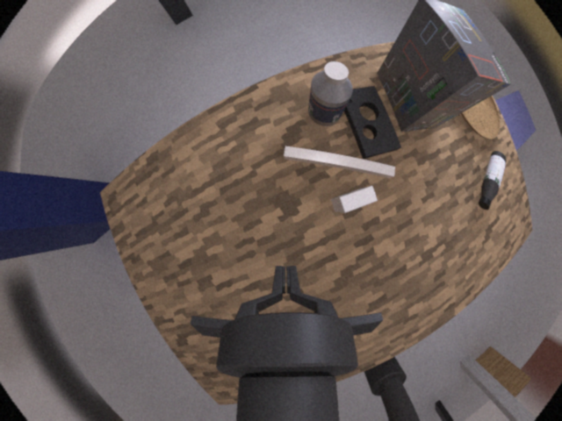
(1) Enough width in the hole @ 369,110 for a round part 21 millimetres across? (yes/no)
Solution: yes
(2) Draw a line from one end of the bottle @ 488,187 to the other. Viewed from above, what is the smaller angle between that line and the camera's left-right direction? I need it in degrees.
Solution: 54 deg
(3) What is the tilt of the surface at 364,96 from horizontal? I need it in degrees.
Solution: 0 deg
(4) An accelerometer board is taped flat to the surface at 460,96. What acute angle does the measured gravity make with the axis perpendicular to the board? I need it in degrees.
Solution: 90 deg
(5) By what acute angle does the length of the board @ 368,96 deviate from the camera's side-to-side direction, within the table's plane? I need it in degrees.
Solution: 73 deg
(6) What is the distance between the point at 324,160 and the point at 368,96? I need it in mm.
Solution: 148 millimetres
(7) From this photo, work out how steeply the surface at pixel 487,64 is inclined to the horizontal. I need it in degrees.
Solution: 0 deg
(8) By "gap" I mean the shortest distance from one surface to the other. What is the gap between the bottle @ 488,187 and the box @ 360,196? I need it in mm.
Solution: 280 millimetres
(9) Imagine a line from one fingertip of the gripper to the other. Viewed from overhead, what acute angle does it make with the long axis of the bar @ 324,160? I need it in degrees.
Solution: 10 deg
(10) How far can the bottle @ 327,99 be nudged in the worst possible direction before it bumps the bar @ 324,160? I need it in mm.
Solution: 53 millimetres
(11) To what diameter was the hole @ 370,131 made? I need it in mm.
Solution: 26 millimetres
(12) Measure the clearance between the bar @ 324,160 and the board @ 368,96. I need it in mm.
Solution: 6 millimetres
